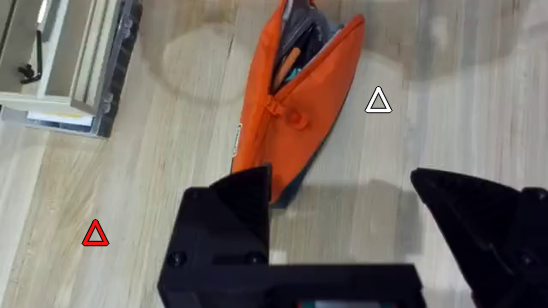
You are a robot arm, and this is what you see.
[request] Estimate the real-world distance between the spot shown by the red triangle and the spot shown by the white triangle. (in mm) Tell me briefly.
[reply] Roughly 387mm.
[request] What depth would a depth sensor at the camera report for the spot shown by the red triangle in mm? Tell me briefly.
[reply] The camera is 394mm from the spot shown by the red triangle.
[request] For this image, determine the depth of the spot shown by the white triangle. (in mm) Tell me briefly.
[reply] Maybe 375mm.
